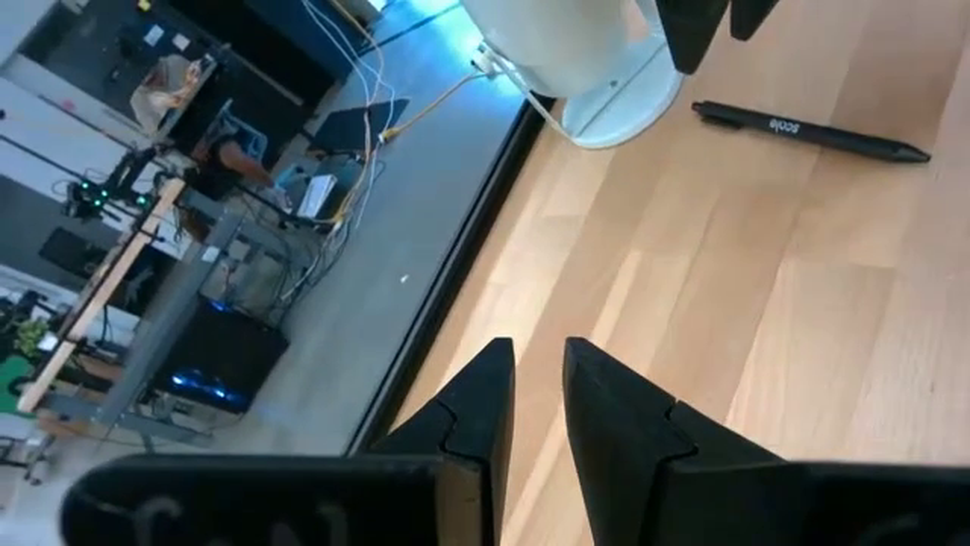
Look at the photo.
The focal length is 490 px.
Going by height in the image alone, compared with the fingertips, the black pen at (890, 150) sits higher.
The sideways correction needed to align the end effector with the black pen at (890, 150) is 0.190 m right.
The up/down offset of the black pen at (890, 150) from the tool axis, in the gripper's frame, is 0.033 m up.
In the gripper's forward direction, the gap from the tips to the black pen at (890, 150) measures 0.154 m.
